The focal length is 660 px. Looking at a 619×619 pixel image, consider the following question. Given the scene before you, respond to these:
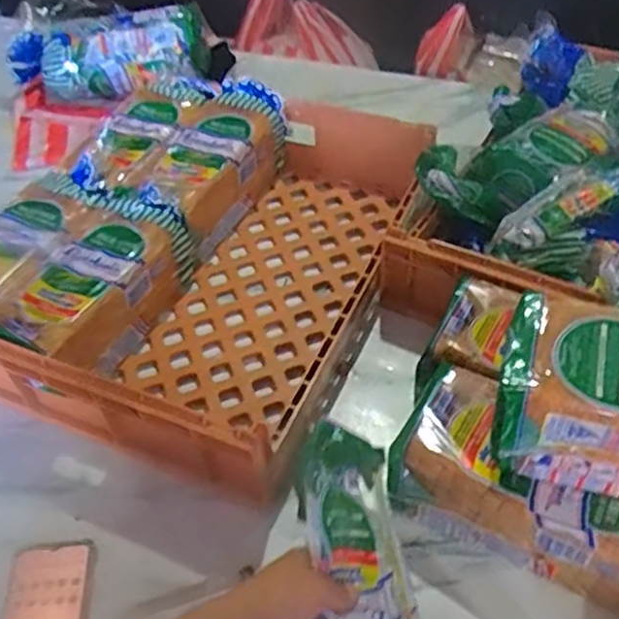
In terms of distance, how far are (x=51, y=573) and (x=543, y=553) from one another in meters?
0.447

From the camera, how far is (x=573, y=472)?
0.540m

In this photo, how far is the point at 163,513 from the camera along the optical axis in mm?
710

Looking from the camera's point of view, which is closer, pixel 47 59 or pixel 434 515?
pixel 434 515

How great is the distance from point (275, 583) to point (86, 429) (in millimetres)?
340

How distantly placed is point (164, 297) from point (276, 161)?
0.309 meters

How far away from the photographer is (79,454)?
2.353 ft

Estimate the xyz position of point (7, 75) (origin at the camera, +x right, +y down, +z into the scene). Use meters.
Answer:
(-0.574, -0.445, 1.261)

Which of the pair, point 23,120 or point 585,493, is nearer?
point 585,493

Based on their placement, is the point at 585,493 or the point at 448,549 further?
the point at 448,549

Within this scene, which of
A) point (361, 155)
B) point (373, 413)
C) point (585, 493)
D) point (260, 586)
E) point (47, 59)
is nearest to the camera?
point (260, 586)

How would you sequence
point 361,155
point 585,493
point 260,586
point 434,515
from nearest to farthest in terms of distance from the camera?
1. point 260,586
2. point 585,493
3. point 434,515
4. point 361,155

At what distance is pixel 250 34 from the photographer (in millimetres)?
2138

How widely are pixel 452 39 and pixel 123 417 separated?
64.42 inches

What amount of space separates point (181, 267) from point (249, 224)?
5.73 inches

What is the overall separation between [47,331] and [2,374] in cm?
12.5

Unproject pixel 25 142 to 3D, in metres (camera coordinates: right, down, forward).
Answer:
(-0.515, -0.304, 1.203)

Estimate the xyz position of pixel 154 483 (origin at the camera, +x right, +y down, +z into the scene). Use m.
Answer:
(-0.164, 0.185, 0.695)

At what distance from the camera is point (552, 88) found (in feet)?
3.409

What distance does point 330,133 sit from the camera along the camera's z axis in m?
0.994

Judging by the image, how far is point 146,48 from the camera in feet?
3.806

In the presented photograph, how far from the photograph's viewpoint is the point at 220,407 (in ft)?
2.446

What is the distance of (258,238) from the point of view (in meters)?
0.942
